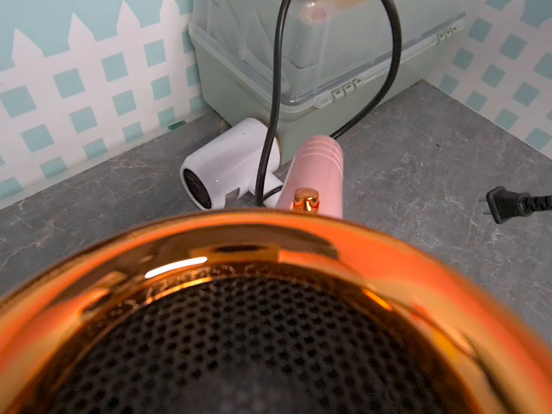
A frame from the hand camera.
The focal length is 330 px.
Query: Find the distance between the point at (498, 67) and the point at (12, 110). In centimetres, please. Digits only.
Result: 75.2
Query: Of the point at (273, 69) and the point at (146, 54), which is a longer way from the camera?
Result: point at (146, 54)
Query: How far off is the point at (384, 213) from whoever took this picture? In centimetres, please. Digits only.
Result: 46.1
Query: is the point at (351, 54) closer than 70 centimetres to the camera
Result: Yes
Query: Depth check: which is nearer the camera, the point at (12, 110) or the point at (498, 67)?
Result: point at (12, 110)
